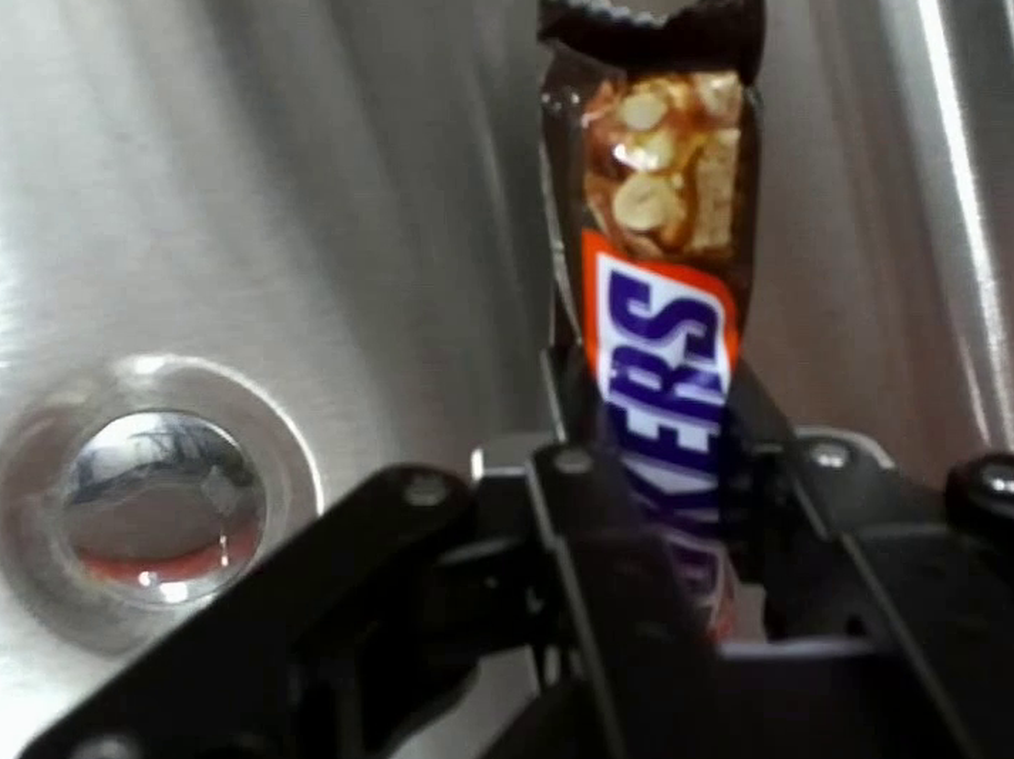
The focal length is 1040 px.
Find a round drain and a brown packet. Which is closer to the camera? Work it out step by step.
Round drain: at (151, 482), depth ≈ 22.2 cm
Brown packet: at (650, 134), depth ≈ 14.1 cm
Comparison: 14.1 < 22.2
Closer to the camera: brown packet
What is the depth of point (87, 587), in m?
0.225
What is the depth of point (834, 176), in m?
0.206
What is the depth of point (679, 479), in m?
0.146
